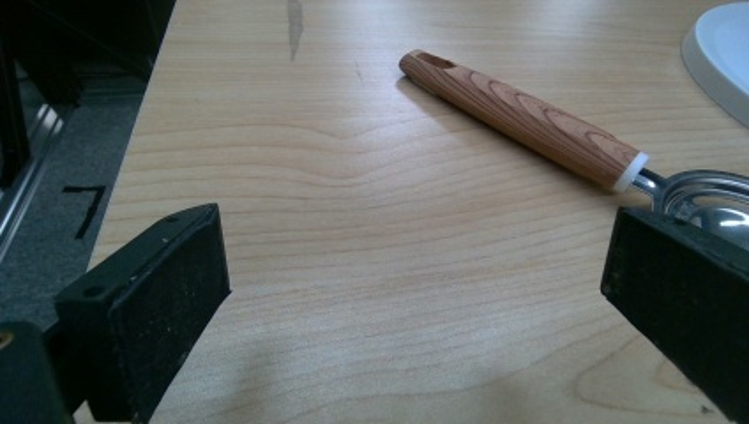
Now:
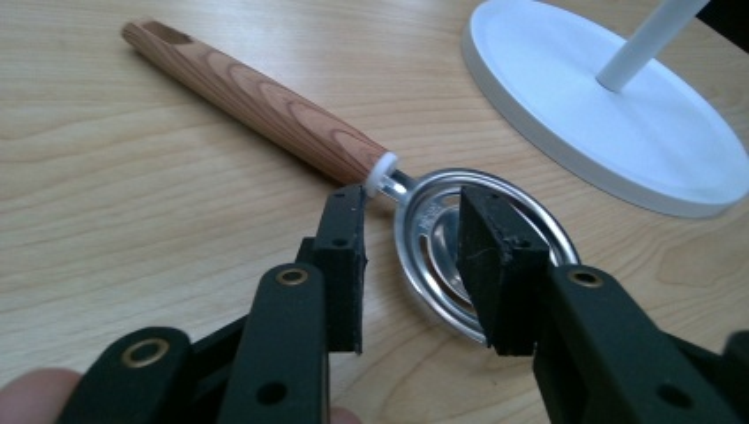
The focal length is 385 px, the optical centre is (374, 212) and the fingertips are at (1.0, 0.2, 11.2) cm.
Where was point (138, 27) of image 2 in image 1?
[414, 57]
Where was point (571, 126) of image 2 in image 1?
out of view
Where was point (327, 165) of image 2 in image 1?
[582, 162]
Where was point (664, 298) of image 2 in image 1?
out of view
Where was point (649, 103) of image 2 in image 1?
out of view
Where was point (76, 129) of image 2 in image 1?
[381, 132]
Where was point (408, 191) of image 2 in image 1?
[662, 188]
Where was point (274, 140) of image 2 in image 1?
[525, 142]
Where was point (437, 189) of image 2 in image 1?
[688, 188]
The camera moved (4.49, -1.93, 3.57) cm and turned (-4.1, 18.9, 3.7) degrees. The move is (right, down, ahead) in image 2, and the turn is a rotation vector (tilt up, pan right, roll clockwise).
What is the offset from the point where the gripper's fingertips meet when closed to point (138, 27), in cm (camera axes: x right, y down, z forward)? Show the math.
In image 1: (414, 57)
Lens distortion: small
With the camera's turn undone = (414, 57) rotated by (4.1, -18.9, -3.7) degrees = (273, 21)
Disparity in x = 273 - 138 = 135 px
Pixels from centre = 273 - 374 = -101 px
Depth = (focal length * move right - pixels from centre * move ahead) / disparity = (385 * 4.49 - (-101) * 3.57) / 135 = (1728.65 - (-360.57)) / 135 = 2089.22 / 135 = 15.5 cm
Right of the camera = (x - centre x) * depth / focal length = (138 - 374) * 15.5 / 385 = -9.5 cm
Down from the camera = (y - centre y) * depth / focal length = (27 - 212) * 15.5 / 385 = -7.4 cm
From the fingertips = (right, down, depth) - fingertips = (-9.5, -7.4, 15.5) - (1.0, 0.2, 11.2) = (-10.5, -7.6, 4.3) cm
Between the fingers? no
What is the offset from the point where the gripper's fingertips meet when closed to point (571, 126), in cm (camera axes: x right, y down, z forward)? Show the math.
In image 1: out of view, so can't triangulate
Estimated depth ≈ 21.1 cm
Right of the camera = (x - centre x) * depth / focal length = (571 - 374) * 21.1 / 385 = 10.8 cm
Down from the camera = (y - centre y) * depth / focal length = (126 - 212) * 21.1 / 385 = -4.7 cm
From the fingertips = (right, down, depth) - fingertips = (10.8, -4.7, 21.1) - (1.0, 0.2, 11.2) = (9.8, -4.9, 9.9) cm
Between the fingers? no
